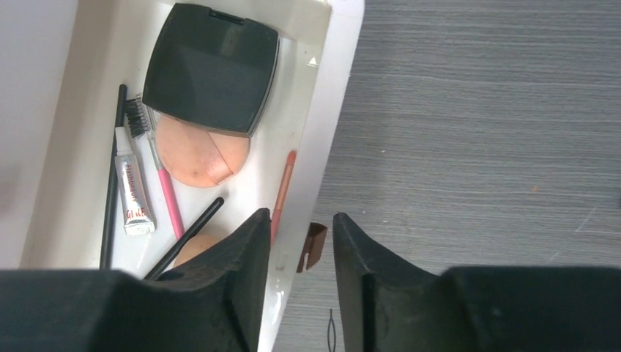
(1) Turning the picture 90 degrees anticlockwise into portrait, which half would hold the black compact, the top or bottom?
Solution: bottom
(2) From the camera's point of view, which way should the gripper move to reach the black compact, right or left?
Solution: left
